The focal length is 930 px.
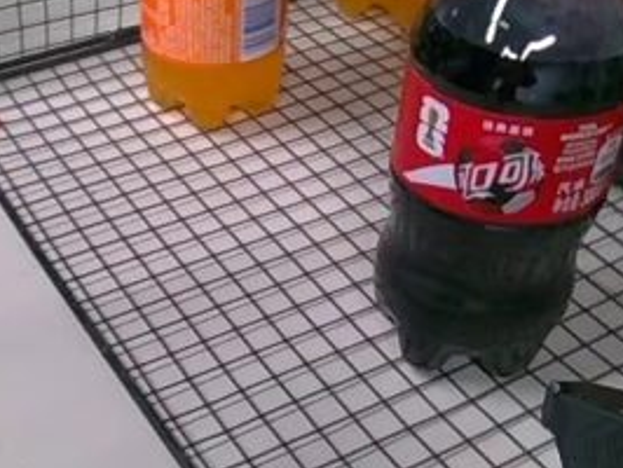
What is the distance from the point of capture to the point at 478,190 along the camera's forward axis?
27.6 centimetres

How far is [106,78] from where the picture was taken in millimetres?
457

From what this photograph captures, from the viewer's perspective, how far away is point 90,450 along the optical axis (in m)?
0.272

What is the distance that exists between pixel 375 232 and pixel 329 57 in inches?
5.35

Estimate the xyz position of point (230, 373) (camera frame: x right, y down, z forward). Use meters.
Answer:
(-0.027, 0.046, 0.305)

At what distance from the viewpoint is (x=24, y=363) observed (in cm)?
29.8

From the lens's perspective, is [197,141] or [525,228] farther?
[197,141]

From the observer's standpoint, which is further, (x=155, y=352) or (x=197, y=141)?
(x=197, y=141)

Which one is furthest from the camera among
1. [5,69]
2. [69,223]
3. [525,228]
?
[5,69]

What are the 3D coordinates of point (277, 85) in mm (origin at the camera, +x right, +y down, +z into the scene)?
(-17, -66, 434)

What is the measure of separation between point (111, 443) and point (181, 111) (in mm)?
201

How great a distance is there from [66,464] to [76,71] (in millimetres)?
249

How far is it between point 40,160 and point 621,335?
0.240m

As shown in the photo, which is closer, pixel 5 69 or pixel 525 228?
pixel 525 228

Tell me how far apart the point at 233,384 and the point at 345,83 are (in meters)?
0.202

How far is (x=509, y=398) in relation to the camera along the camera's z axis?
1.006ft

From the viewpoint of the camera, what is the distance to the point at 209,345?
315 mm

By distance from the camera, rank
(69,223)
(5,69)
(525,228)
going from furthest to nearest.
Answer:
(5,69) → (69,223) → (525,228)

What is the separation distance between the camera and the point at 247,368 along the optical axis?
308 millimetres

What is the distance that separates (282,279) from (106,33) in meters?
0.206

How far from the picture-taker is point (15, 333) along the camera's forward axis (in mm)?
309

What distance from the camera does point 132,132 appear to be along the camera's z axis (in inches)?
16.55

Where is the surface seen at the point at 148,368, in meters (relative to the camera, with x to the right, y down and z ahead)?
(-0.054, 0.045, 0.303)
